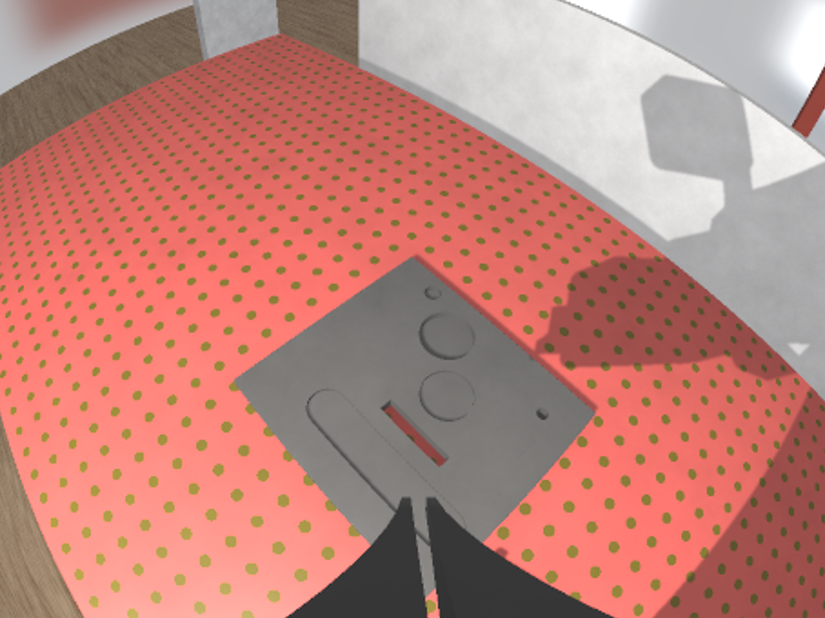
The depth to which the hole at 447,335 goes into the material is 7 mm.
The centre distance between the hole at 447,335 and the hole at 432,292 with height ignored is 42 mm.
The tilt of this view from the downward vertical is 36°.
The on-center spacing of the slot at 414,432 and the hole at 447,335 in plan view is 83 mm.
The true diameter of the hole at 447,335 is 44 mm.
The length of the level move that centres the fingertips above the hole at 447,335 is 160 mm.
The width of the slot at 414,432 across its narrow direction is 10 mm.
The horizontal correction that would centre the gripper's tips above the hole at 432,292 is 198 mm.
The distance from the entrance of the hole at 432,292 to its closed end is 6 mm.
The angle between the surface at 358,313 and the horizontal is 0°.
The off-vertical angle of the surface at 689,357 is 90°.
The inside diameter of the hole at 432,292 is 14 mm.
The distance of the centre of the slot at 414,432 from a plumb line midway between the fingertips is 78 mm.
